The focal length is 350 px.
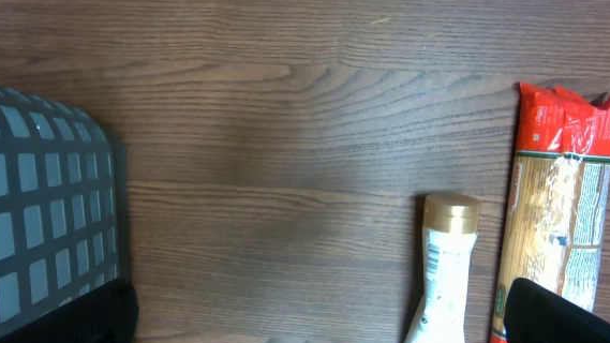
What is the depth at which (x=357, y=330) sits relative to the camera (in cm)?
37.0

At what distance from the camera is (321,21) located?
0.350m

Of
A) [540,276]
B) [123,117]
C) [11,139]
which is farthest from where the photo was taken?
[123,117]

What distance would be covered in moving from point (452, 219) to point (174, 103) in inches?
11.65

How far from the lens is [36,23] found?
0.372 metres

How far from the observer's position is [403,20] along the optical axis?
0.344 metres

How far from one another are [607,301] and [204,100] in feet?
1.538

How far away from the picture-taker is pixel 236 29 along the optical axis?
1.172ft

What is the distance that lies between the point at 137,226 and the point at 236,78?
0.628 ft

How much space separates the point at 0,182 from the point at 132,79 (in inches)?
7.43

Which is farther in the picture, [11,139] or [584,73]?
[584,73]

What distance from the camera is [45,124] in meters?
0.256

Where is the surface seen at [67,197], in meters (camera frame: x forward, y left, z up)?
(0.268, 0.181, -0.020)

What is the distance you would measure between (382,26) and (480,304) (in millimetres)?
306

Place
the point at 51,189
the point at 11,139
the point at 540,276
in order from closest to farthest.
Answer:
the point at 11,139 → the point at 51,189 → the point at 540,276

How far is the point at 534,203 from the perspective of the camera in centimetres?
31.5

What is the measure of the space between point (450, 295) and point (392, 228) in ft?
0.275

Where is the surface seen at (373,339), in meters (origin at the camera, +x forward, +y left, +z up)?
(0.369, -0.074, -0.181)

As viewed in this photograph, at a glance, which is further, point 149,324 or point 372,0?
point 149,324

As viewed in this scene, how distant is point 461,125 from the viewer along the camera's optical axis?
34.7 cm

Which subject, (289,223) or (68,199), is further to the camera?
(289,223)

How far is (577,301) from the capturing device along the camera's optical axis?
12.46 inches

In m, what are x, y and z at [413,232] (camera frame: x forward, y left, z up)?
(0.358, -0.113, -0.063)
